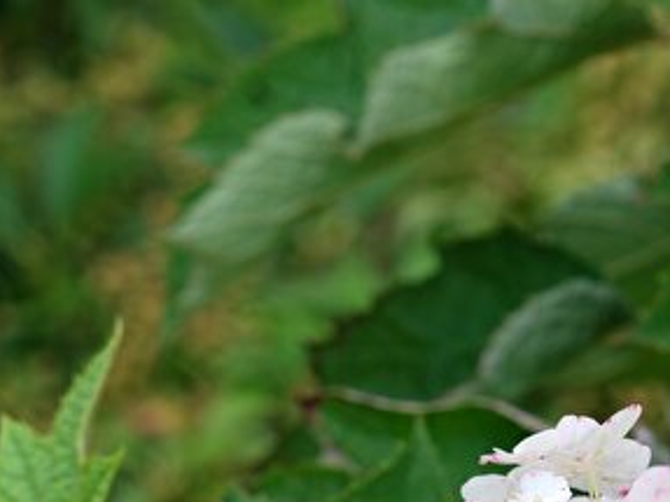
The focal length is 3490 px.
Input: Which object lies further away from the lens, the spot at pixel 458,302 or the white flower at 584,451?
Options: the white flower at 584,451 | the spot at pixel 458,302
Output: the spot at pixel 458,302
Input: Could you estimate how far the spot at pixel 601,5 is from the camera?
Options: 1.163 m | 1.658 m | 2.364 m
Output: 1.163 m
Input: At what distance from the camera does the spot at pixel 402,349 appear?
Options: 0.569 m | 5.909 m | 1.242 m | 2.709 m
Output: 1.242 m
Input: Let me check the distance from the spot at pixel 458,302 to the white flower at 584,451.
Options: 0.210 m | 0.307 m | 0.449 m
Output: 0.449 m
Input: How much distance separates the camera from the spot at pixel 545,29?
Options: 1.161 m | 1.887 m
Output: 1.161 m
